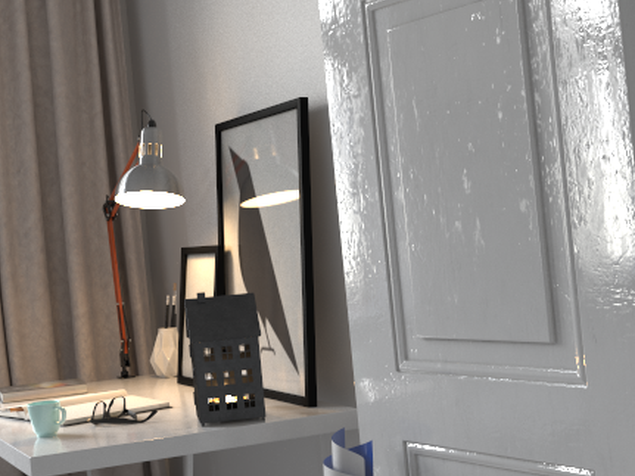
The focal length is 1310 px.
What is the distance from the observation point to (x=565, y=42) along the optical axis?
1769 mm

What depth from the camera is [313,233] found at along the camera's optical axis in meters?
2.73

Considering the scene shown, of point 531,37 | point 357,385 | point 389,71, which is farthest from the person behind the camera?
point 357,385

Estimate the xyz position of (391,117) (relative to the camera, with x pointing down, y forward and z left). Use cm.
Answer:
(-19, 211, -12)

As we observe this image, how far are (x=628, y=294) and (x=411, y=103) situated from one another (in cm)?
50

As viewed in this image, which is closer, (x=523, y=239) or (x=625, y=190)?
(x=625, y=190)

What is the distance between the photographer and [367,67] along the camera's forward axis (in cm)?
214

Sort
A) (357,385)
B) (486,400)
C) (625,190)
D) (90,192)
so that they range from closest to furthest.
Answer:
(625,190) < (486,400) < (357,385) < (90,192)

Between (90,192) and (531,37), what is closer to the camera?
(531,37)

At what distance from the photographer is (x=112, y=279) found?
11.7ft

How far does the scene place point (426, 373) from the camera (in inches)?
82.1

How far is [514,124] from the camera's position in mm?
1864

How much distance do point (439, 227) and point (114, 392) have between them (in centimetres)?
114

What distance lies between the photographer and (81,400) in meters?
2.83

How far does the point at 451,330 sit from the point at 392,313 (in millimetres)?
151

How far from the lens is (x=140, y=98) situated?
3.73 metres

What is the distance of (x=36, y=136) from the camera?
11.7 feet

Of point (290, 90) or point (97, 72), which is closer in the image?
point (290, 90)

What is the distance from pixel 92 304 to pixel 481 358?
1794 millimetres

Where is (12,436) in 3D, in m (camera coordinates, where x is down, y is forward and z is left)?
(0.39, 2.52, 0.60)

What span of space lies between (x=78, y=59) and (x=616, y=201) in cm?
221

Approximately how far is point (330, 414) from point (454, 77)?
0.80 meters

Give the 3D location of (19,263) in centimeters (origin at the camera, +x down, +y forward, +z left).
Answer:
(7, 350, 81)
